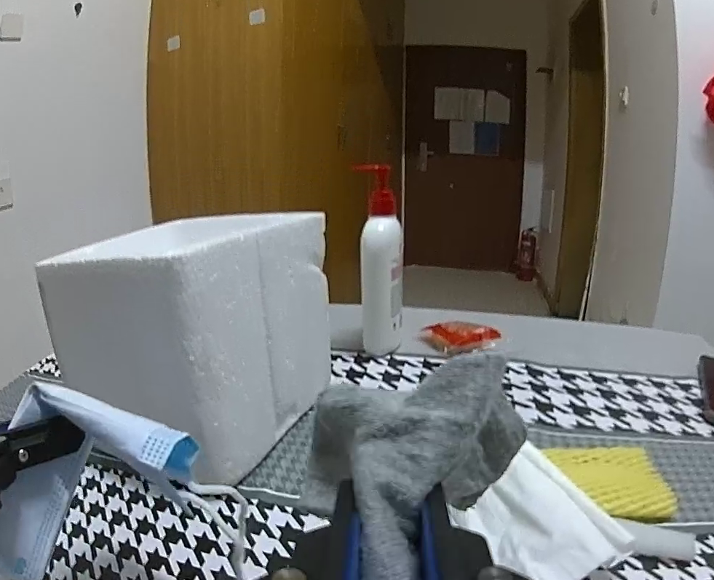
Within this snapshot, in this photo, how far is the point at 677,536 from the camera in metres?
0.185

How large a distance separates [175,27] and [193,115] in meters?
0.410

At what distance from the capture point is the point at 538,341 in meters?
0.502

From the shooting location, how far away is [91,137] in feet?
4.232

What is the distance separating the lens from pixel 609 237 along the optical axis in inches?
68.33

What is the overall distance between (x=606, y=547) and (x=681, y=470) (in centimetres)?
16.5

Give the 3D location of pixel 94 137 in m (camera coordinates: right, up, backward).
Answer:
(-0.911, 0.575, -1.308)

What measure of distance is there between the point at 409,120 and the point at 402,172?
1.572 feet

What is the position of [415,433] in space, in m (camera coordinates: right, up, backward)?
(0.015, -0.037, -0.111)

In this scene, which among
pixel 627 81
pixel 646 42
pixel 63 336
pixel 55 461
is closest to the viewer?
pixel 55 461

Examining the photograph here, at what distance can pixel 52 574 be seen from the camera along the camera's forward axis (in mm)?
186

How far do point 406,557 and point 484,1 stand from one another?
14.024 ft

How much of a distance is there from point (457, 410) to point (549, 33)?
3.977m

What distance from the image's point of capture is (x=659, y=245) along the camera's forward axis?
118.9 cm

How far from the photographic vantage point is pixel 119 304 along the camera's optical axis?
24.4 cm

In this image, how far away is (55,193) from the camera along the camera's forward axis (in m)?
1.174

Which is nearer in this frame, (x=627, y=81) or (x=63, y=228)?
(x=63, y=228)

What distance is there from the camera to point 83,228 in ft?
4.294

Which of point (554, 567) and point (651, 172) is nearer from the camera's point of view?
point (554, 567)

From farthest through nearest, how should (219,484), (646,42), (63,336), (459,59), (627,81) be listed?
(459,59) → (627,81) → (646,42) → (63,336) → (219,484)

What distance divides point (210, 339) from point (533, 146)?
3.849 metres

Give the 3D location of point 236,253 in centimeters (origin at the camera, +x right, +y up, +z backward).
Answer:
(-7.2, 2.4, -26.4)
